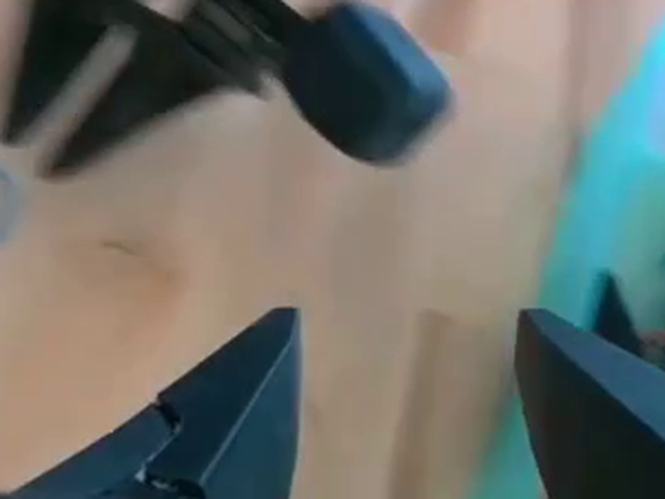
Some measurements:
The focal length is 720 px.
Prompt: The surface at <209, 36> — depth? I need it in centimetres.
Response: Roughly 20.8cm

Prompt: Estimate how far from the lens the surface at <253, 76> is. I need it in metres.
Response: Roughly 0.221m

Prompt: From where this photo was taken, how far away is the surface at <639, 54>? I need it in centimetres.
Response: Roughly 36.1cm

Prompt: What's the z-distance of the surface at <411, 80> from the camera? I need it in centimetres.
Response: Roughly 18.4cm

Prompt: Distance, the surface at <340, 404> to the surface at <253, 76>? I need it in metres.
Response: Roughly 0.116m

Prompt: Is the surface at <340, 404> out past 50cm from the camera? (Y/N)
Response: N

